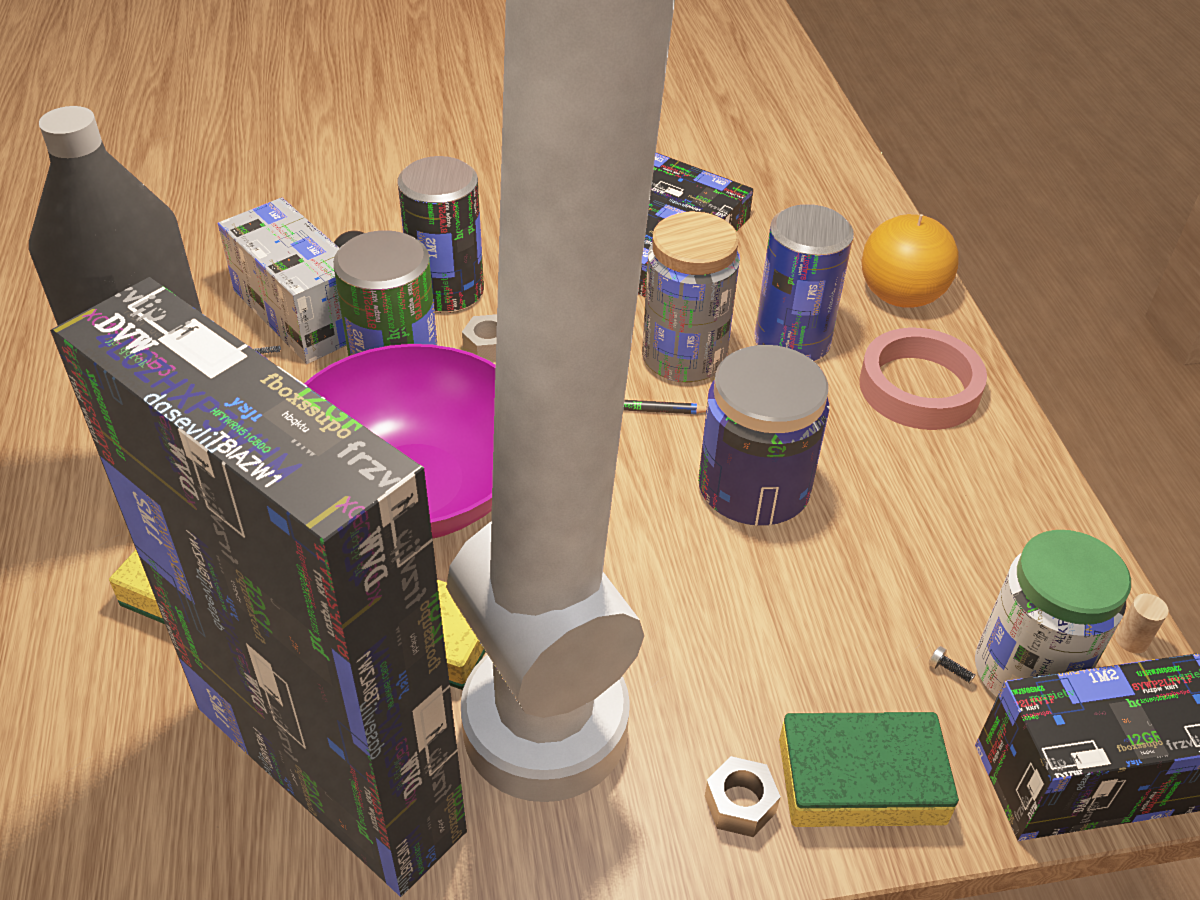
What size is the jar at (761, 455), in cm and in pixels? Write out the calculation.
Physical size ≈ 13.1 cm
Endpoints: (753, 524), (775, 345)
Size in the image = √((775 − 753)² + (524 − 345)²) = 180 px
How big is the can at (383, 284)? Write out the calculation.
Physical size ≈ 9.1 cm
Endpoints: (377, 231), (391, 345)
Size in the image = √((391 − 377)² + (345 − 231)²) = 115 px
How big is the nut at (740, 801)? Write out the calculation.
Physical size ≈ 4.3 cm
Endpoints: (733, 832), (750, 761)
Size in the image = √((750 − 733)² + (832 − 761)²) = 73 px
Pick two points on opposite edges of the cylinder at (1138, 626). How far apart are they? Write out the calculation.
Physical size ≈ 4.2 cm
Endpoints: (1126, 649), (1156, 597)
Size in the image = √((1156 − 1126)² + (649 − 597)²) = 60 px
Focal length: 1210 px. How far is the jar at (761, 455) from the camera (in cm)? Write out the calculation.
Depth = focal length × physical size / size in the image = 1210 × 13.1 / 180 = 88.1 cm
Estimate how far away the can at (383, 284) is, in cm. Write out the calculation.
Depth = focal length × physical size / size in the image = 1210 × 9.1 / 115 = 95.7 cm
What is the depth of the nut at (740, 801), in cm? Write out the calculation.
Depth = focal length × physical size / size in the image = 1210 × 4.3 / 73 = 71.3 cm
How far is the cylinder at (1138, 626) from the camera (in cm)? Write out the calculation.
Depth = focal length × physical size / size in the image = 1210 × 4.2 / 60 = 84.7 cm
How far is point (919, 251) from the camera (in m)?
1.029
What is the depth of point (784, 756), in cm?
75.3
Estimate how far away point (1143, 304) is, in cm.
232.2
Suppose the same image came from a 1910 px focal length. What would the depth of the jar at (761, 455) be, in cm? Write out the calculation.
Depth = focal length × physical size / size in the image = 1910 × 13.1 / 180 = 139.0 cm
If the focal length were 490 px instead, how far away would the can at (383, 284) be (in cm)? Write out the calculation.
Depth = focal length × physical size / size in the image = 490 × 9.1 / 115 = 38.8 cm
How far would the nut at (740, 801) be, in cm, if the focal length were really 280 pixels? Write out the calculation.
Depth = focal length × physical size / size in the image = 280 × 4.3 / 73 = 16.5 cm
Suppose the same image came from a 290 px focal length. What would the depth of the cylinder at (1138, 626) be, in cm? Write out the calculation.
Depth = focal length × physical size / size in the image = 290 × 4.2 / 60 = 20.3 cm
